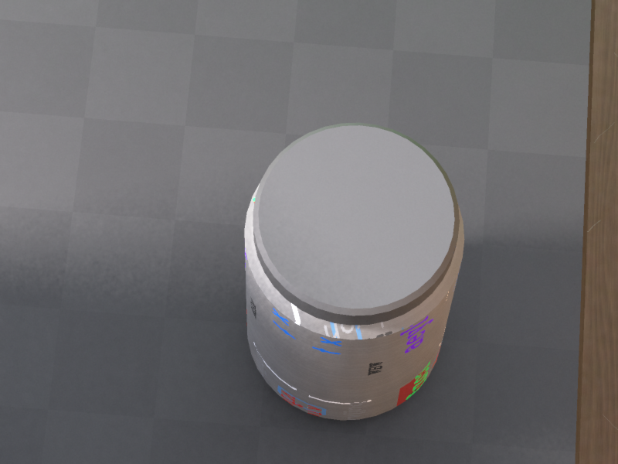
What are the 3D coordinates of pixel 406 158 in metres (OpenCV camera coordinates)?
(0.036, -0.027, 0.812)

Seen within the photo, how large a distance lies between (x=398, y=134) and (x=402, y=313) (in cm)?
6.8

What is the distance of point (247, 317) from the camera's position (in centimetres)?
89.2

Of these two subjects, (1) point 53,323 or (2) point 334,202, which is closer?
(2) point 334,202

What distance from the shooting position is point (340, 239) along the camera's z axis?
0.801 metres

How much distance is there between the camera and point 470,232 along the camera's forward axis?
3.105ft

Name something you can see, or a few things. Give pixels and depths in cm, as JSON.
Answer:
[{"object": "jar", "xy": [351, 269], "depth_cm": 79.7}]

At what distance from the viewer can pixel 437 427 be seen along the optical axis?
0.916m

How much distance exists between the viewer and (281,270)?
2.612 feet

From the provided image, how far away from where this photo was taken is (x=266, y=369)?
0.897m

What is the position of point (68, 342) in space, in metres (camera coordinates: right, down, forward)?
(-0.101, 0.046, 0.926)

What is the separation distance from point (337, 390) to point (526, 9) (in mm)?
216

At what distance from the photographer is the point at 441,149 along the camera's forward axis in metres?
0.960

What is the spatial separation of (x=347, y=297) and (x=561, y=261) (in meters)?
0.178

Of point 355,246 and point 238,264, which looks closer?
point 355,246

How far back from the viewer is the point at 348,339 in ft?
2.652

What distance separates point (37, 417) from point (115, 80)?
0.514 ft
